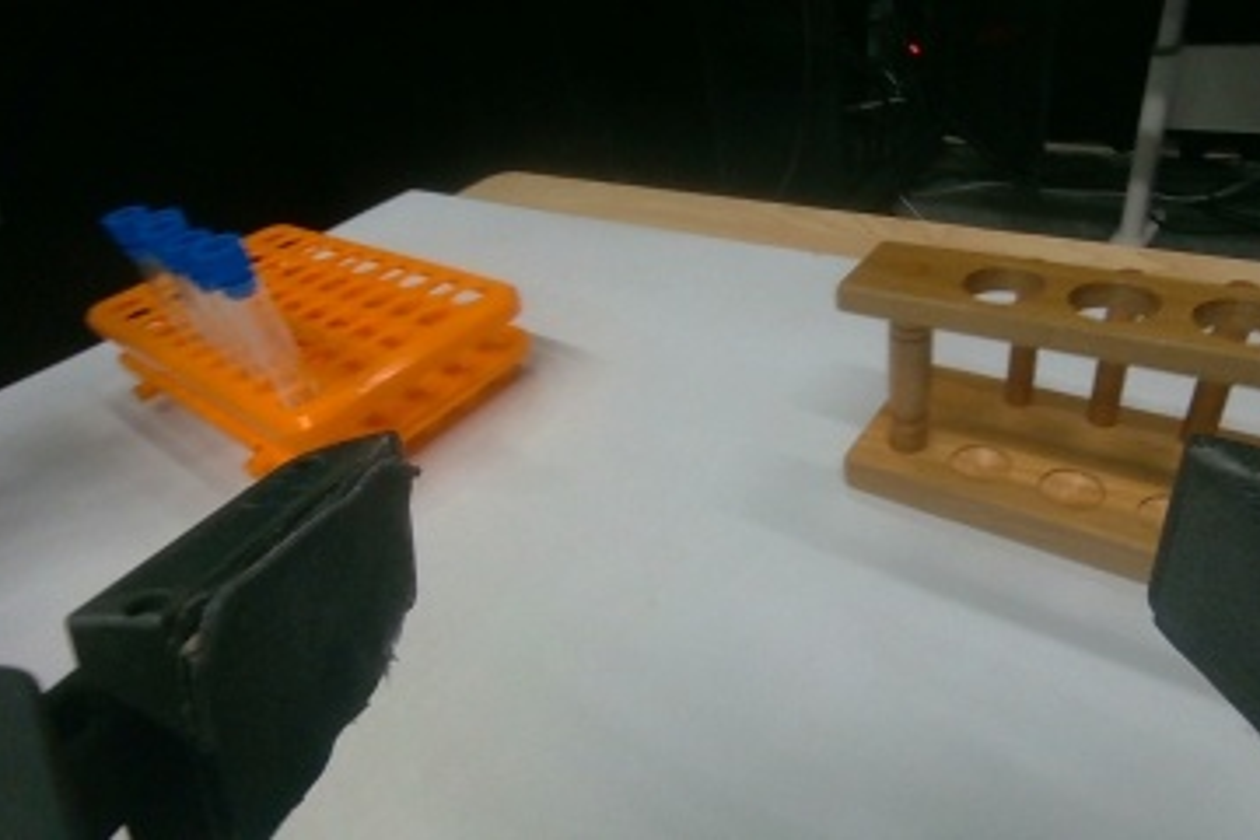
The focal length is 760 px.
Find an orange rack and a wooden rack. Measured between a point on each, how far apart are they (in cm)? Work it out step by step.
Orange rack: at (411, 344), depth ~ 33.0 cm
Wooden rack: at (1034, 463), depth ~ 25.9 cm
Difference across the image ~ 24.4 cm
Depth difference = 33.0 - 25.9 = 7.1 cm
Total distance = sqrt(difference across the image**2 + depth difference**2) = sqrt(24.4**2 + 7.1**2) = 25.4 cm
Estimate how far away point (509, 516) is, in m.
0.30
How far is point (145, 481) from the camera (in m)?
0.37
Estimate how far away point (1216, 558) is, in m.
0.08
